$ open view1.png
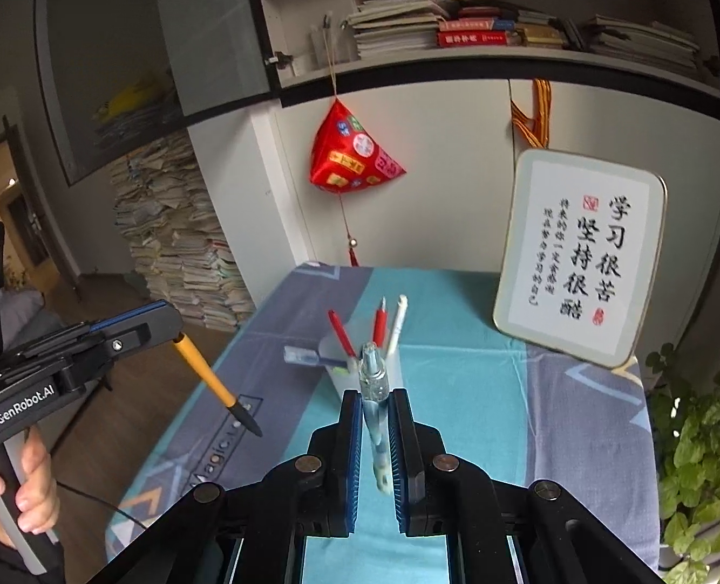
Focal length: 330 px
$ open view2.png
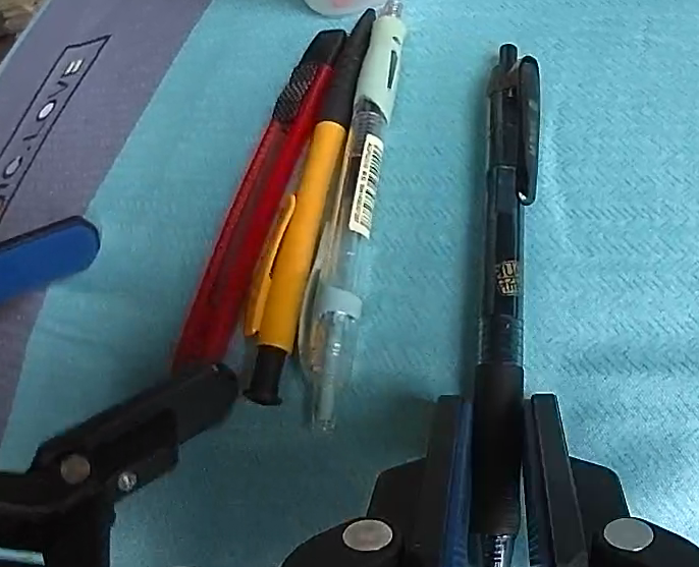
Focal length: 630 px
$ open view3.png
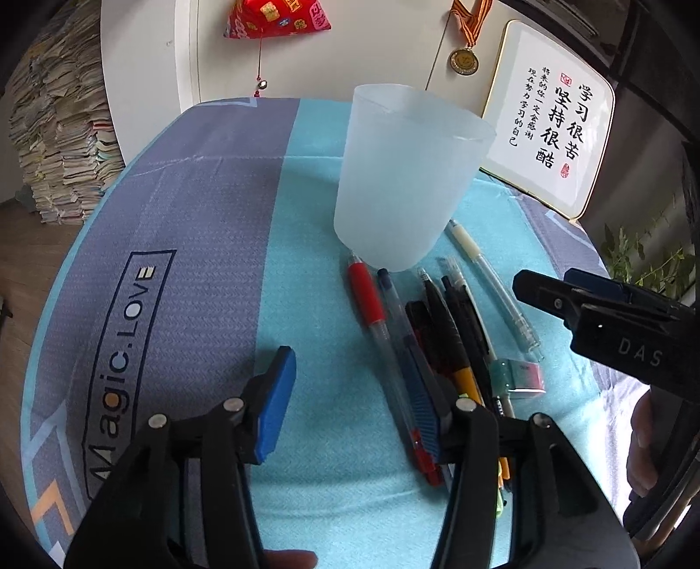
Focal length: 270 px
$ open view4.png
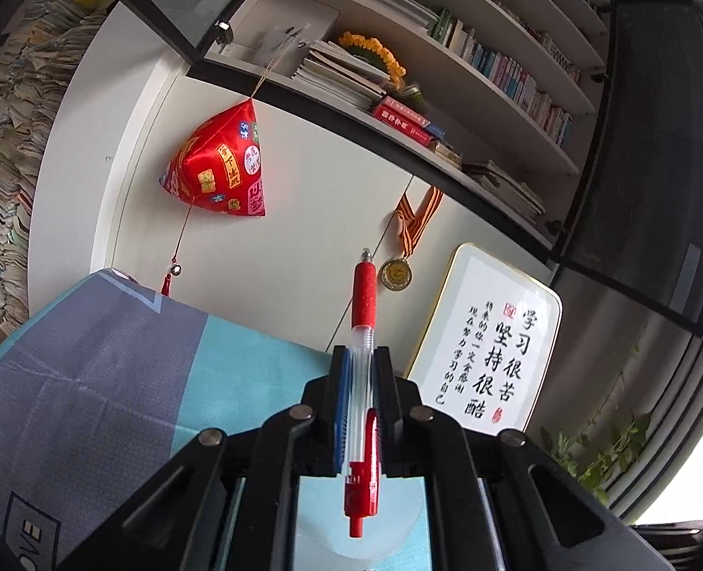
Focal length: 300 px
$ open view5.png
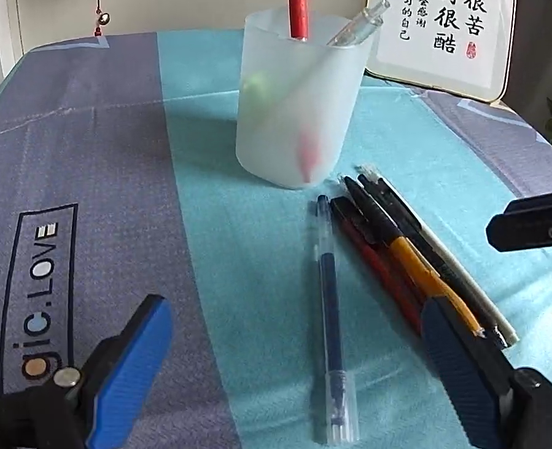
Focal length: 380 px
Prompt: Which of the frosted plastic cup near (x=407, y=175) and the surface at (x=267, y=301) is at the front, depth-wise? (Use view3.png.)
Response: frosted plastic cup near (x=407, y=175)

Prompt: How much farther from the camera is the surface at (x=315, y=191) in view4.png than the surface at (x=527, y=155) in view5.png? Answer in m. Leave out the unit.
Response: 0.203

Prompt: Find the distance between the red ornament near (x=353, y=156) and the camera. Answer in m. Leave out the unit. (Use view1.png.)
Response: 0.590

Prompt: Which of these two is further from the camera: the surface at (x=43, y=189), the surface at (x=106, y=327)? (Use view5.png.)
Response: surface at (x=43, y=189)

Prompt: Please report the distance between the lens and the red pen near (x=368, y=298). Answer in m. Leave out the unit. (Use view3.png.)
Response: 0.146

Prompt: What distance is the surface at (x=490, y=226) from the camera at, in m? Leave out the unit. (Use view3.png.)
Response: 0.218

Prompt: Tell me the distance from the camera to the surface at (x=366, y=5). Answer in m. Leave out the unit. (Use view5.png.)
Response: 0.350

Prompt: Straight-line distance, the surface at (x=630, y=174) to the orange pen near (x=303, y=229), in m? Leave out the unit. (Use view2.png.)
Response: 0.085

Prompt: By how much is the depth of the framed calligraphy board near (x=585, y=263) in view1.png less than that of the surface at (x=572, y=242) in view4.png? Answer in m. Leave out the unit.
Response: 0.368

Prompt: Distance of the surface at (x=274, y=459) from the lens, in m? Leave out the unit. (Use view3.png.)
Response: 0.097

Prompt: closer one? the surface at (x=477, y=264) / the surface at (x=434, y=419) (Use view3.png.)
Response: surface at (x=434, y=419)

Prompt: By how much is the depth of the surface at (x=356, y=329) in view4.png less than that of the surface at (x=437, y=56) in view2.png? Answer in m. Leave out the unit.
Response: 0.053

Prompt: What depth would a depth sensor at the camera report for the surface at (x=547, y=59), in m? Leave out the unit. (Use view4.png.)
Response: 0.525

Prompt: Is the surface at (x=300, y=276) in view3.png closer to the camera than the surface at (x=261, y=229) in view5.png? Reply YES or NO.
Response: YES

